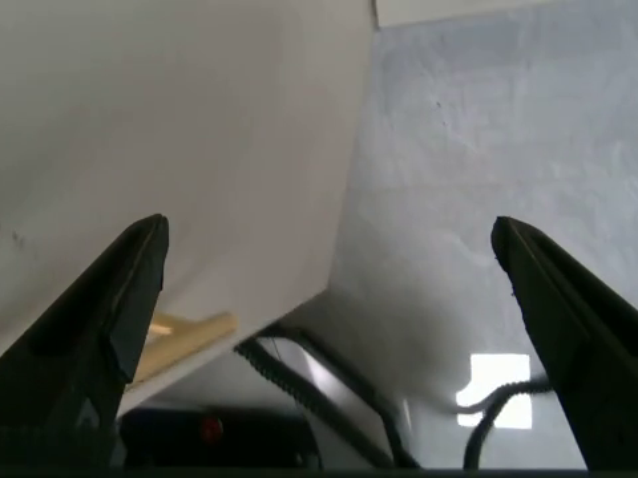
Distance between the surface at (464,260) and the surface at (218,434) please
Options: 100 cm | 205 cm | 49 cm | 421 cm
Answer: 49 cm
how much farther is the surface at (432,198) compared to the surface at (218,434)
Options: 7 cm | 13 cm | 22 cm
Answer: 22 cm
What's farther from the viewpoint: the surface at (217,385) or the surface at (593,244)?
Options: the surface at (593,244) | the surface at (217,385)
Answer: the surface at (593,244)
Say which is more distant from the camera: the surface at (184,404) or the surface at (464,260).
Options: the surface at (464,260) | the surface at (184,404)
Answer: the surface at (464,260)
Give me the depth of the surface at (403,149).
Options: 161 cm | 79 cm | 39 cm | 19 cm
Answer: 79 cm
